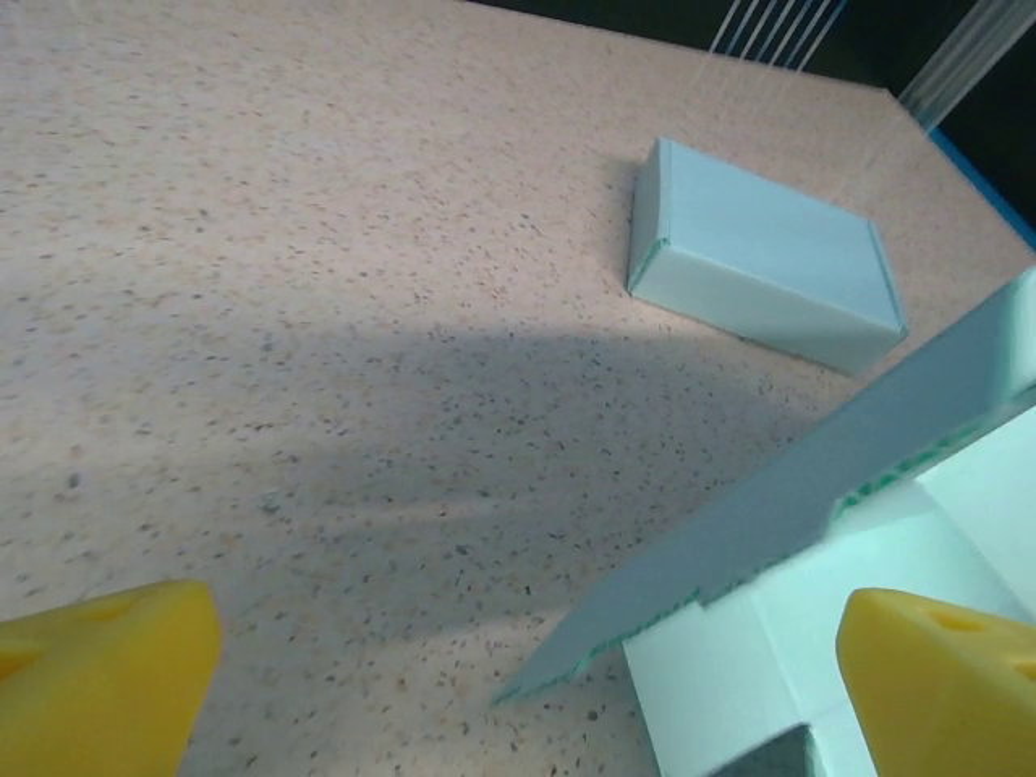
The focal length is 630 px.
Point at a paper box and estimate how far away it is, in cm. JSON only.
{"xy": [735, 251], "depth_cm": 33.8}
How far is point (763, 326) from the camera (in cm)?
35.6
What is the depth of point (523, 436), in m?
0.280
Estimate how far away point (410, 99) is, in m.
0.401
